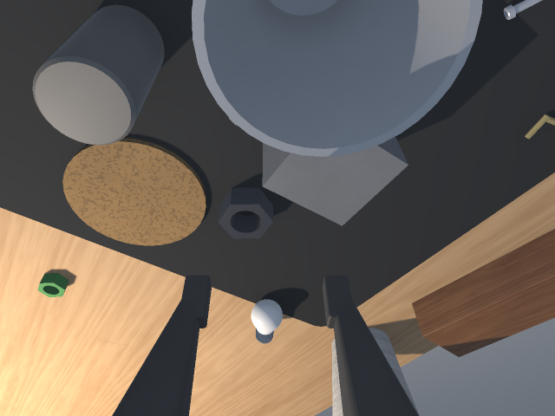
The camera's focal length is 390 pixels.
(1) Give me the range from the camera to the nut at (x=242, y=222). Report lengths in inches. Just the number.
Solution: 10.9
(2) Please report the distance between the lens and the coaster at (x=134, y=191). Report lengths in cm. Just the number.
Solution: 26.0
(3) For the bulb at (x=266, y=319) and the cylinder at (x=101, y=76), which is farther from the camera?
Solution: bulb
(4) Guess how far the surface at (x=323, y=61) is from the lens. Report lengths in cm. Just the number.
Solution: 15.9
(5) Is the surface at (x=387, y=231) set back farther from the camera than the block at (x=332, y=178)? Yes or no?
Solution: yes
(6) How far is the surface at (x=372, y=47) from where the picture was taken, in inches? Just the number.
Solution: 5.8
